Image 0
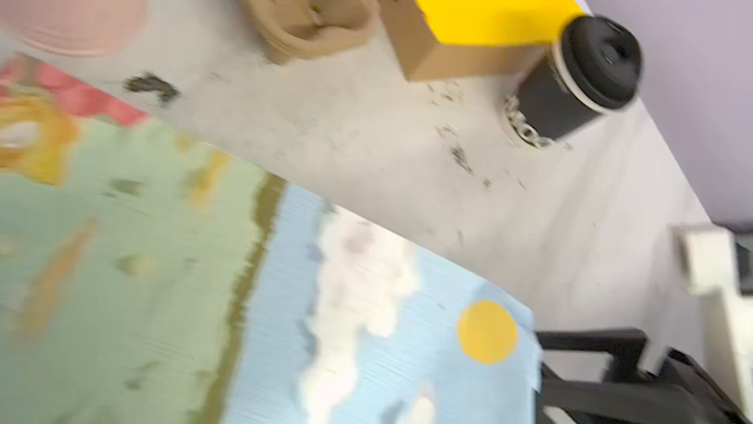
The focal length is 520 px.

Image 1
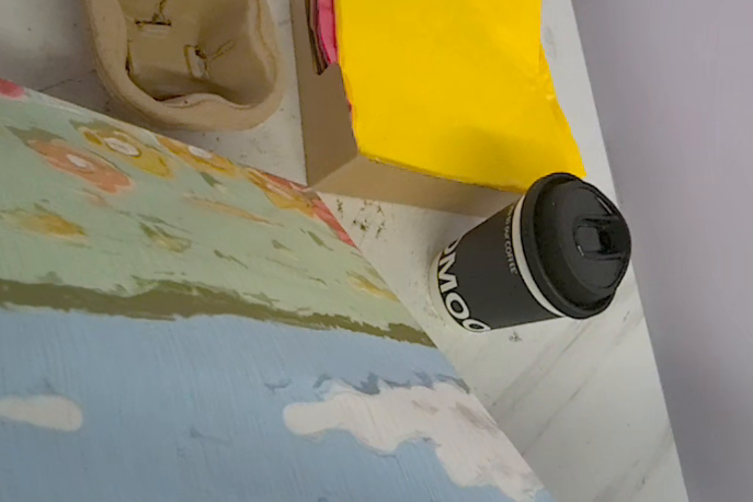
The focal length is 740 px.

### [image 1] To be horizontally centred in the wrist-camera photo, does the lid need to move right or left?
left

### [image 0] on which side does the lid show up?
right

